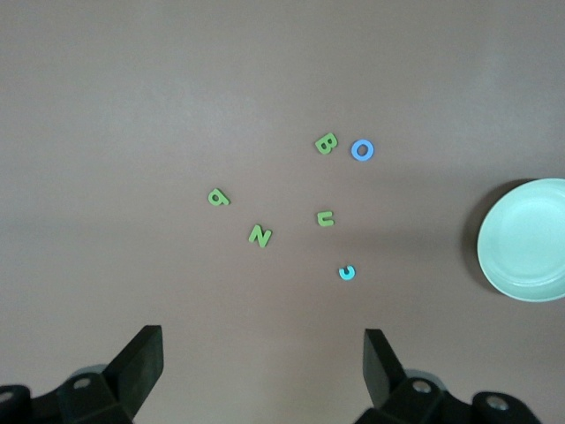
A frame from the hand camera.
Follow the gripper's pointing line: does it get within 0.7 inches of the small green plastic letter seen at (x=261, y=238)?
no
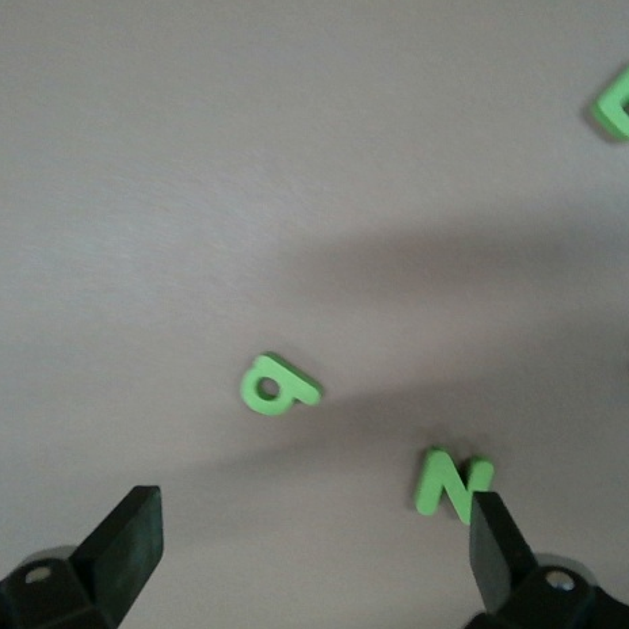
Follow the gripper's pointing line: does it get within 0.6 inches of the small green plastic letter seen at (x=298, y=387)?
no
